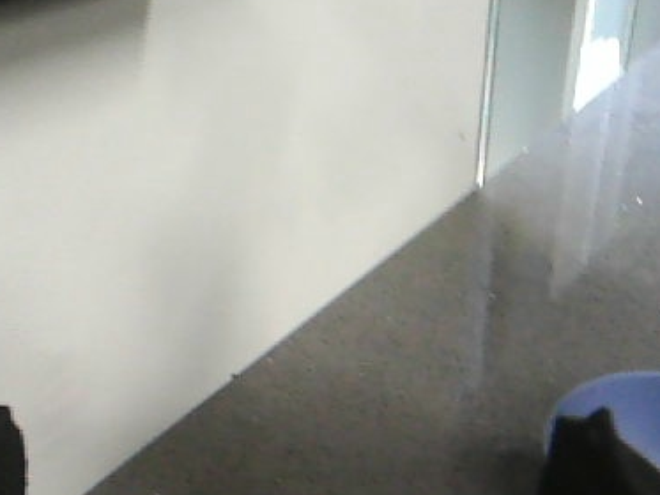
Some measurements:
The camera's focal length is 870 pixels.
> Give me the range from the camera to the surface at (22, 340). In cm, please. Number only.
43.0
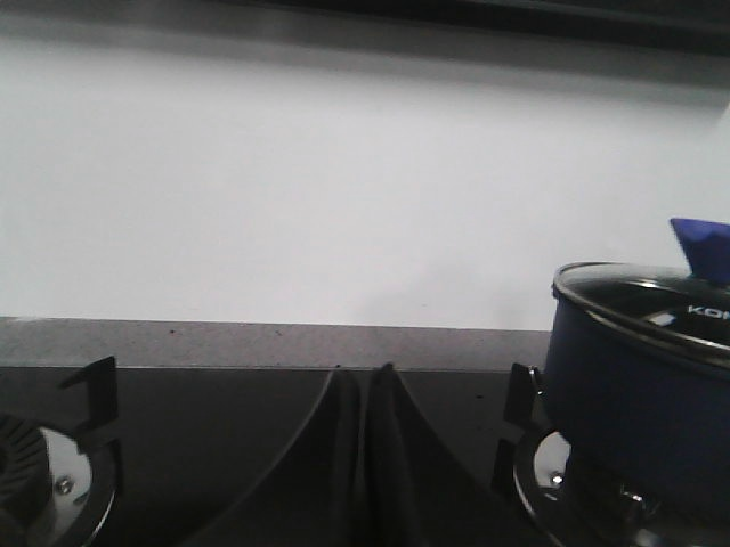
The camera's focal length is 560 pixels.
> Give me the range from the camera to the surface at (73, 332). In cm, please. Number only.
52.5
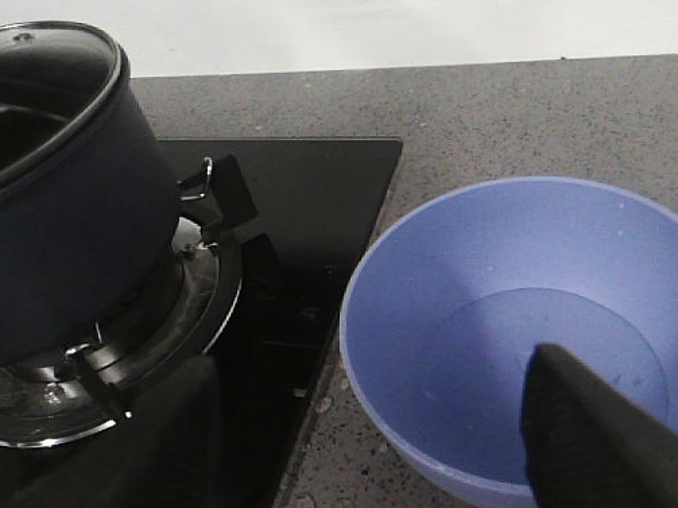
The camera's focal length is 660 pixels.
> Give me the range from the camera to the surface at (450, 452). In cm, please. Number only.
27.6
